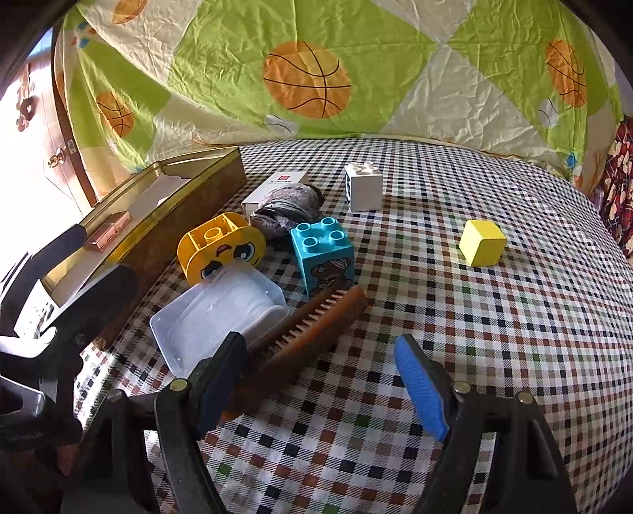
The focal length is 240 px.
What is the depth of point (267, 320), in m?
0.13
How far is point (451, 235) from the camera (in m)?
0.19
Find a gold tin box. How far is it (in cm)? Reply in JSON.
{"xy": [198, 190], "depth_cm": 21.9}
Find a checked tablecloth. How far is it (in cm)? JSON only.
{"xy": [475, 336], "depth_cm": 12.4}
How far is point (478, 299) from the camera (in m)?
0.14
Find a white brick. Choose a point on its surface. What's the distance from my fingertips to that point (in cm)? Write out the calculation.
Where the fingertips would meet: at (321, 339), depth ≈ 12.9 cm
White brick: at (364, 186), depth ≈ 21.0 cm
Ahead = object depth − fingertip depth = 21.0 − 12.9 = 8.1 cm
Right of the fingertips ≈ 4.0 cm
Down from the fingertips ≈ -11.5 cm
Total distance = √(ahead² + right² + down²) = √(8.1² + 4.0² + (-11.5)²) = 14.6 cm
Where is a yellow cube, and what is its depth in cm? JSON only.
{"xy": [483, 242], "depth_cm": 14.8}
